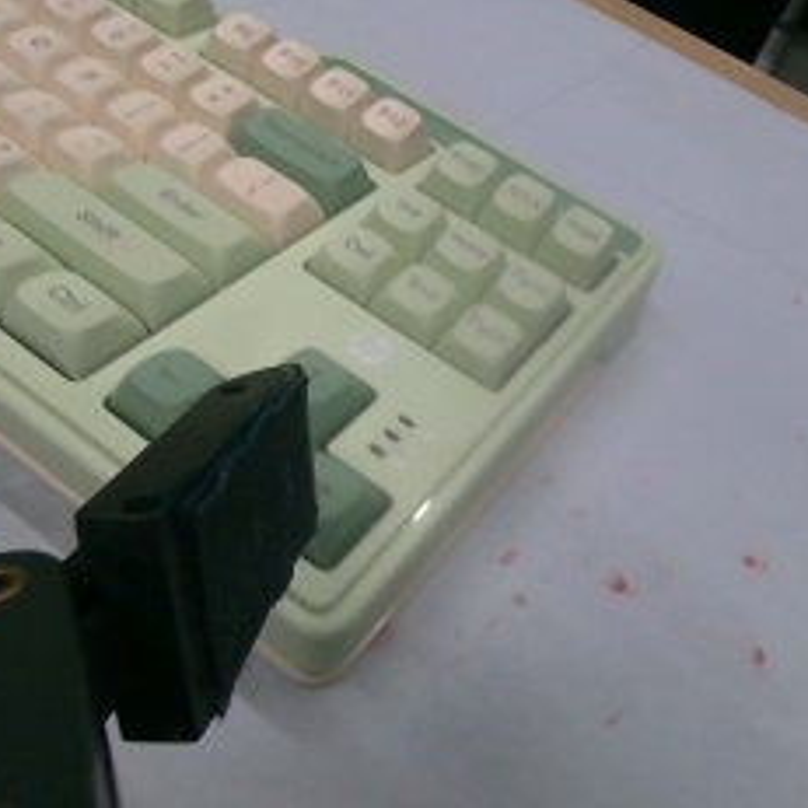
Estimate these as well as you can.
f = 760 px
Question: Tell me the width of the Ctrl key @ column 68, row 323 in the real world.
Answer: 0.9 in

